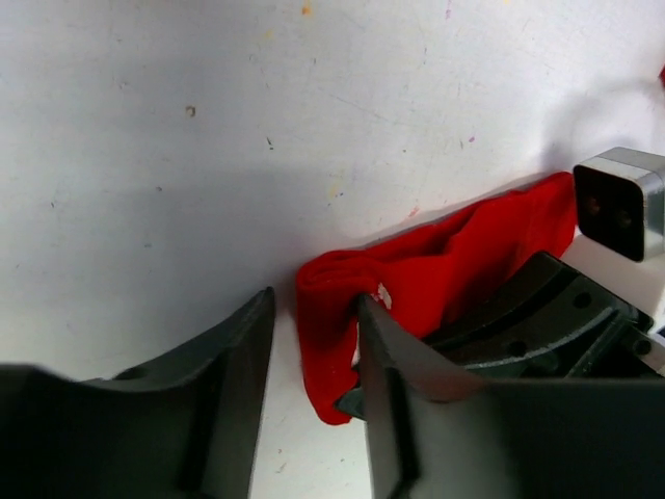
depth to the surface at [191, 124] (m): 0.11
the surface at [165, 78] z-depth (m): 0.10
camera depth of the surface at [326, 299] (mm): 149
